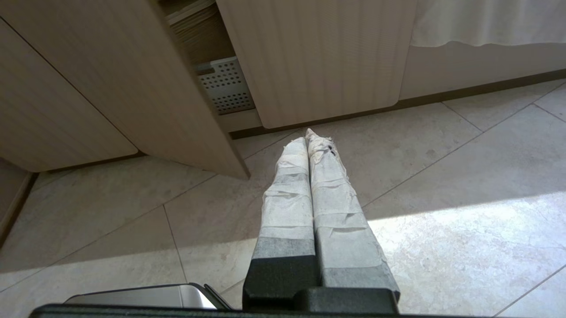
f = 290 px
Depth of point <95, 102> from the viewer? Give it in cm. 74.5 cm
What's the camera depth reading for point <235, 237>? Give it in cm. 77.2 cm
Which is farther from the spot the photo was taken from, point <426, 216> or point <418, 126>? point <418, 126>
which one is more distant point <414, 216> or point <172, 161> point <172, 161>
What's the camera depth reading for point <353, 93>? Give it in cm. 80.7 cm
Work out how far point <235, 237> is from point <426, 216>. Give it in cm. 49.6 cm
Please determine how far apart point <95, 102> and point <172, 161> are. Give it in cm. 29.3 cm
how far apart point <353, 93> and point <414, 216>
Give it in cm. 36.7 cm
